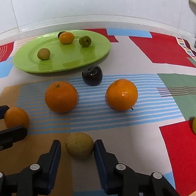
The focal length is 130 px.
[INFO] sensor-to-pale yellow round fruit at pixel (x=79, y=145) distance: 10.3 cm
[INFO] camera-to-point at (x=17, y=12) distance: 25.9 cm
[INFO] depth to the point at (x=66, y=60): 23.3 cm
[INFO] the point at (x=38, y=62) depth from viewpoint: 22.9 cm
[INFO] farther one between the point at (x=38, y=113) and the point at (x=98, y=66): the point at (x=98, y=66)
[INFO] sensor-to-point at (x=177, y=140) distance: 13.5 cm
